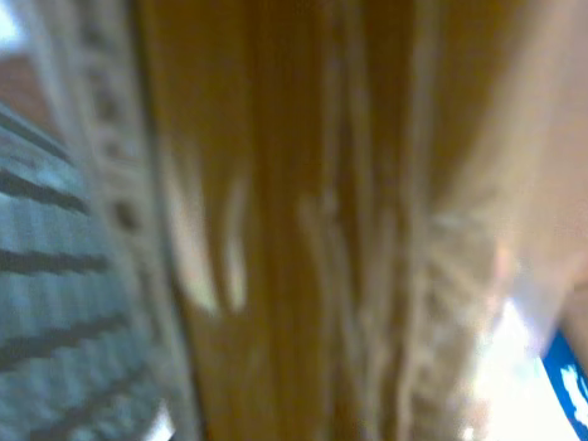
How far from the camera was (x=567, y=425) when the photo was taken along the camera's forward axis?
11.29 inches

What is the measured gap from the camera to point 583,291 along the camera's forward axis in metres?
0.34

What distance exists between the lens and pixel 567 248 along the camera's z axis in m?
0.34

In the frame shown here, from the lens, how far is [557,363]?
27.9 centimetres
